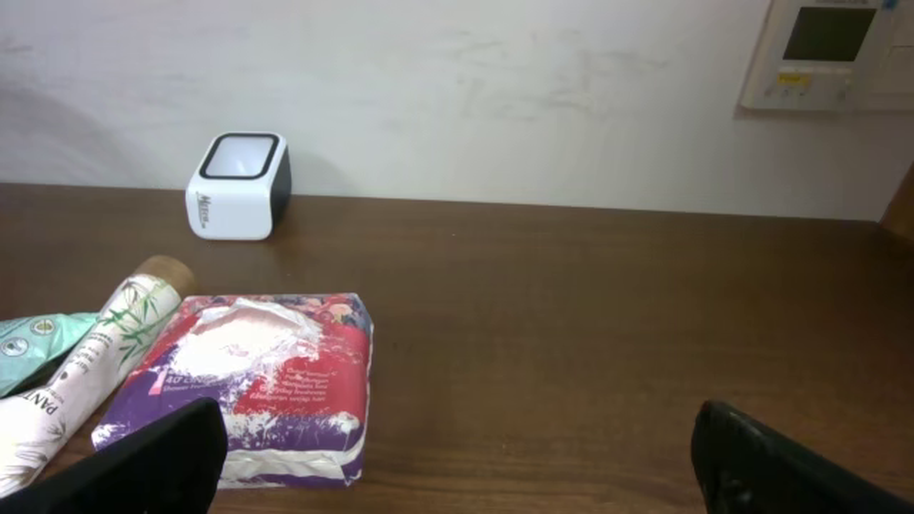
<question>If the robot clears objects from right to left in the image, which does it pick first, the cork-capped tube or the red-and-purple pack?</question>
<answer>the red-and-purple pack</answer>
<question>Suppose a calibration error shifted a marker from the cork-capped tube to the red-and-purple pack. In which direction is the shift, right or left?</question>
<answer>right</answer>
